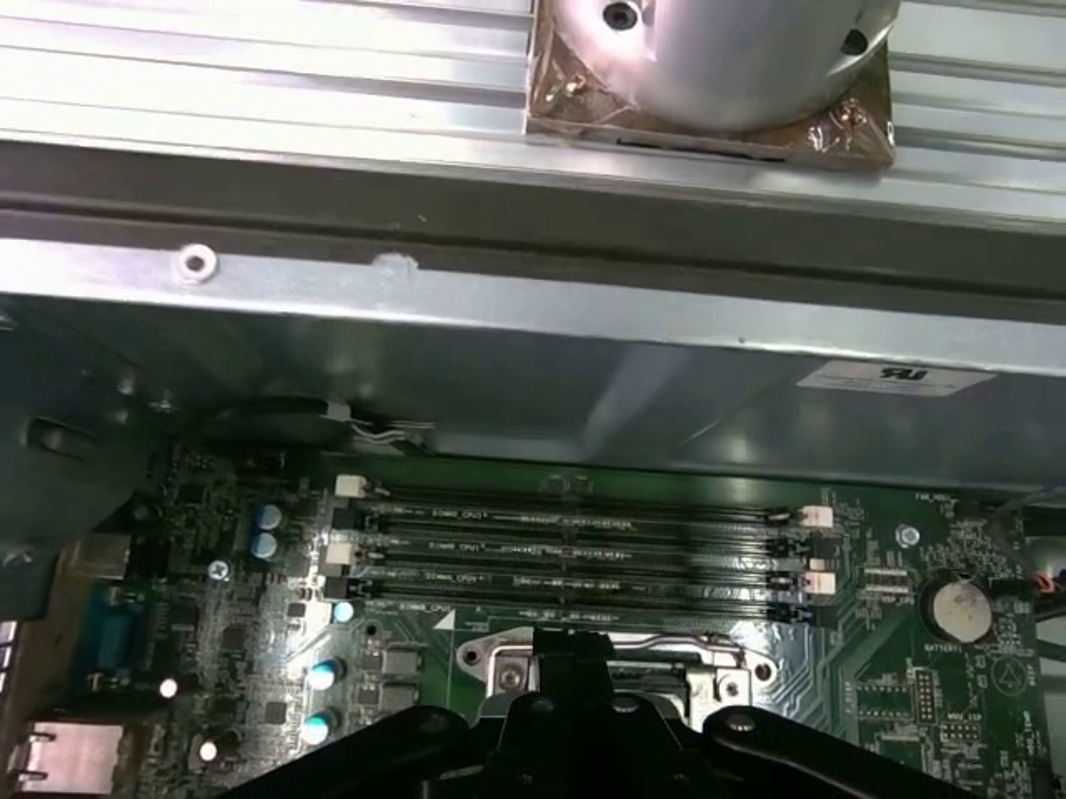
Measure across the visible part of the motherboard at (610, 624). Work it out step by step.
Physical size ≈ 31.0 cm
Opposite edges: (85, 624), (1033, 624)
Size in pixels = 1033 - 85 = 948 px
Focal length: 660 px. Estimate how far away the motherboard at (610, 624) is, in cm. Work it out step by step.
Distance from the camera = focal length × physical size / size in pixels = 660 × 31.0 / 948 = 21.6 cm
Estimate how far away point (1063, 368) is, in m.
0.083
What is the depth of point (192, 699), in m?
0.203
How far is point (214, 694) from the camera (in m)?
0.204
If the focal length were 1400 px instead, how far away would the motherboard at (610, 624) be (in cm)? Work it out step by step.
Distance from the camera = focal length × physical size / size in pixels = 1400 × 31.0 / 948 = 45.8 cm
